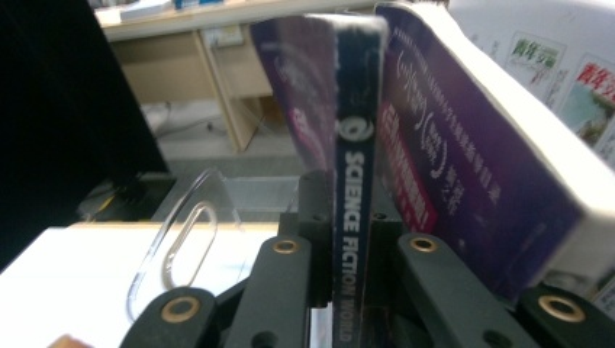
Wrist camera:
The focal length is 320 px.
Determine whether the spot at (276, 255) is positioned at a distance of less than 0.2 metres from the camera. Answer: Yes
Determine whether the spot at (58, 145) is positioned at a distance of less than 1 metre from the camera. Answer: No
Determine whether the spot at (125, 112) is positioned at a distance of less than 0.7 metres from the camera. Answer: No
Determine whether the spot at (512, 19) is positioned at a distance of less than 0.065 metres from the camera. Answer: No
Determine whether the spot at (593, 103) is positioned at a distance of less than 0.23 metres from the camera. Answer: Yes
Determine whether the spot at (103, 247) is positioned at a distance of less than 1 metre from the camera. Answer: Yes
